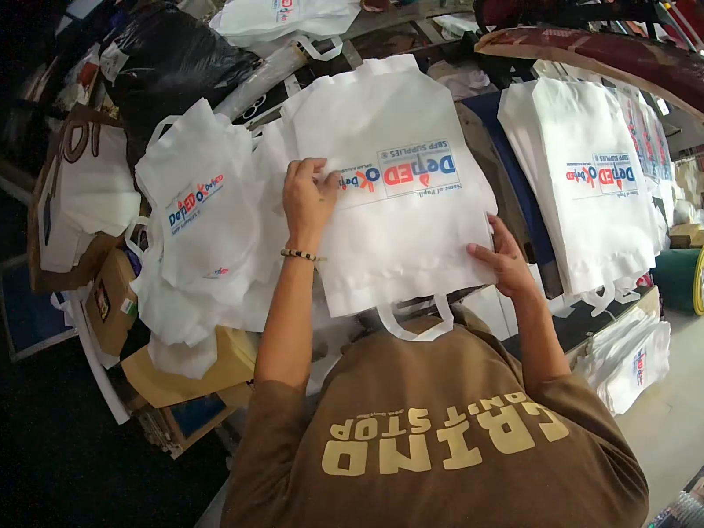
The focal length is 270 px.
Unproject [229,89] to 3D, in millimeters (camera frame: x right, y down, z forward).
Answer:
(-328, -434, 531)

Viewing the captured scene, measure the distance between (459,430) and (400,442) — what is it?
5.9 cm

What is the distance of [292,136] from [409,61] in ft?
0.921

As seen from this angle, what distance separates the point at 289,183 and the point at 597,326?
132.1cm

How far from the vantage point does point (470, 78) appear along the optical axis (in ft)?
1.568

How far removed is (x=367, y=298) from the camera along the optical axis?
460 millimetres

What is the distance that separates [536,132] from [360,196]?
0.339 metres

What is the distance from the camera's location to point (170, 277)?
556 millimetres

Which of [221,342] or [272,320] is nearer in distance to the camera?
[272,320]

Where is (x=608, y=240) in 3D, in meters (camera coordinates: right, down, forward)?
(0.466, -0.046, 0.328)

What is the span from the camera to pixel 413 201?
43.6 centimetres

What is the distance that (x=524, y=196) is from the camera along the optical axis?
410mm

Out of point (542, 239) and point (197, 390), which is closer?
point (542, 239)

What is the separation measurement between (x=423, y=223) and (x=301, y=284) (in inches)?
8.58

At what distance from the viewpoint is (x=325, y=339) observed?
0.613 m

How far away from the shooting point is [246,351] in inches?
22.51

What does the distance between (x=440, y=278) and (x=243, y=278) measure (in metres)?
0.390

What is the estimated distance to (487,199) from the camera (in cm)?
42.4

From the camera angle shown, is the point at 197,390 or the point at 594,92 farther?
the point at 197,390

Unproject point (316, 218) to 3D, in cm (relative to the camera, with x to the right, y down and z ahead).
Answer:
(-5.2, -6.6, 39.2)

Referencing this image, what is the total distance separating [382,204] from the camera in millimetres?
443
